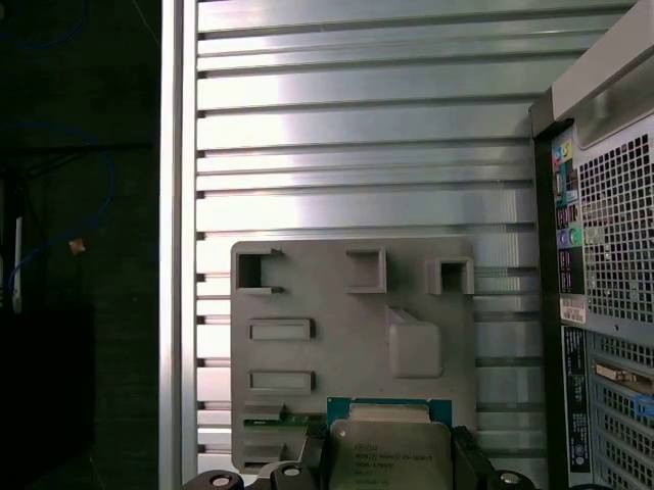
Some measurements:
Q1. How much deeper does pixel <134, 433> sit in the image than the gray tray at <327, 307> in cm? Tell me briefly.
A1. Something like 82.9cm.

Q2. How much deeper does pixel <141, 65> sit in the image than pixel <273, 281> in cm? Tell me briefly.
A2. Something like 89.6cm.

Q3. How much deeper does pixel <165, 102> sit in the image than the cpu at <393, 453> in cm? Tell me briefly.
A3. Something like 26.6cm.

Q4. How much deeper does pixel <142, 230> sit in the image than pixel <314, 383> in cm? Tell me briefly.
A4. Something like 87.9cm.

Q5. Pixel <477, 305> — depth in cm? Tell me briefly.
A5. That's 35.9cm.

